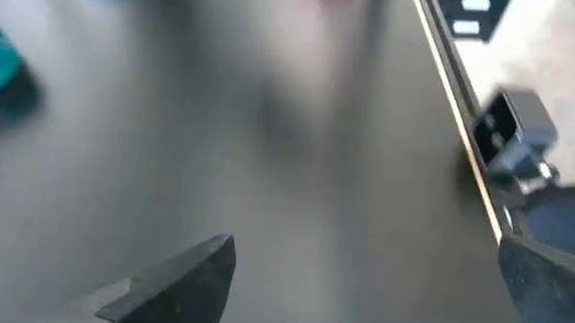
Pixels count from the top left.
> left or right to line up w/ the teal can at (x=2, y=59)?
left
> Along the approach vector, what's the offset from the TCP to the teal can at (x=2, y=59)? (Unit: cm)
17.7
